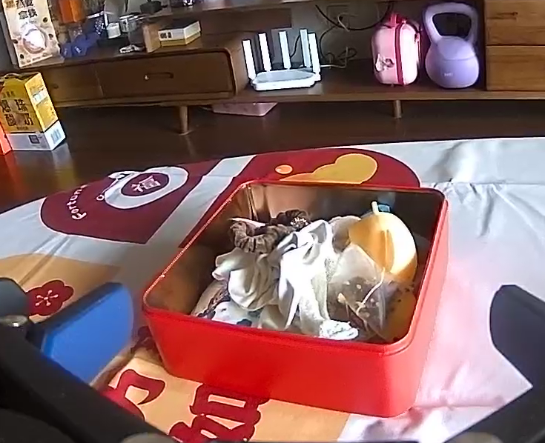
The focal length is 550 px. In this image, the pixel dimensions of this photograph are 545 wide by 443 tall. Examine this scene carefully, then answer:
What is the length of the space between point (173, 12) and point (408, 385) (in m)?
1.821

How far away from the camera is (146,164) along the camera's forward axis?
6.358ft

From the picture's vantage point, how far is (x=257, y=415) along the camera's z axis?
0.348m

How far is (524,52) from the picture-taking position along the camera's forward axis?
147.8cm

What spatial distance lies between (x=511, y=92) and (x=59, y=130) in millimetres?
1793

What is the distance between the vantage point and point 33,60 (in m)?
2.186

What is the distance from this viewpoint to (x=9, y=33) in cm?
211.0

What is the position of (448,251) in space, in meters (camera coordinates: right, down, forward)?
(0.150, 0.028, 0.460)

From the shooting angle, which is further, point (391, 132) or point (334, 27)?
point (334, 27)

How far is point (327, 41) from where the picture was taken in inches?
78.91

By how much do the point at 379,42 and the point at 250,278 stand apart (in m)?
1.445

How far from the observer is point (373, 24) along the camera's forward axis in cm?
192.8

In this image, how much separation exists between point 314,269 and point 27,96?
2.073 metres

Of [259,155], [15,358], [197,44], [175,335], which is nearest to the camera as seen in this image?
[15,358]

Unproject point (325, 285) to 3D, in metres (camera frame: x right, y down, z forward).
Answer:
(0.034, 0.042, 0.359)

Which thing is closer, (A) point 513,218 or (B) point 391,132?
(A) point 513,218

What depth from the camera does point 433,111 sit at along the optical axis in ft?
6.097

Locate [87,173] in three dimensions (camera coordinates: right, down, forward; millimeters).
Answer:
(-688, -165, 1964)

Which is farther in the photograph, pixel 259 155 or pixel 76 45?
pixel 76 45

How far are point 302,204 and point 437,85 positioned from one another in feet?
4.454

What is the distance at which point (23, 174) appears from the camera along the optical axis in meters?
2.062

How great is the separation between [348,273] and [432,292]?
2.32 inches

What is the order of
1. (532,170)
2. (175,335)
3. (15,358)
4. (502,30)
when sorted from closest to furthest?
(15,358), (175,335), (532,170), (502,30)
